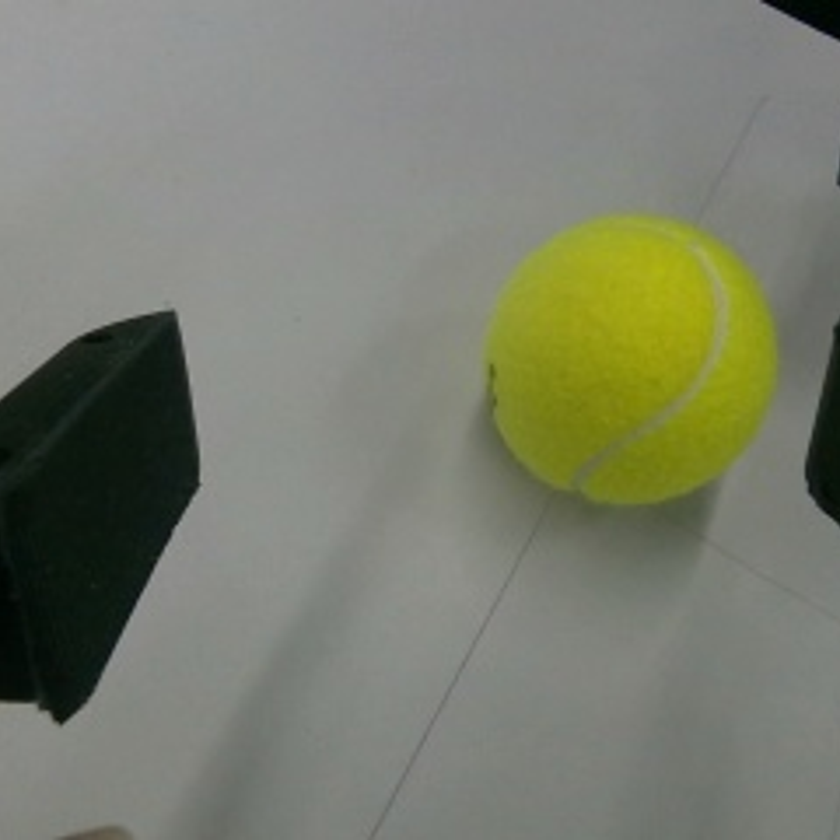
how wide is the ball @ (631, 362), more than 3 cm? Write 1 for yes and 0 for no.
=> 1
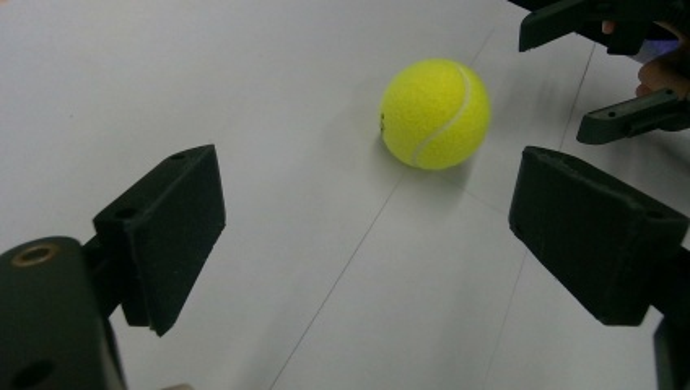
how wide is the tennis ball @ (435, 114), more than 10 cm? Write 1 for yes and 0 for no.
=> 0
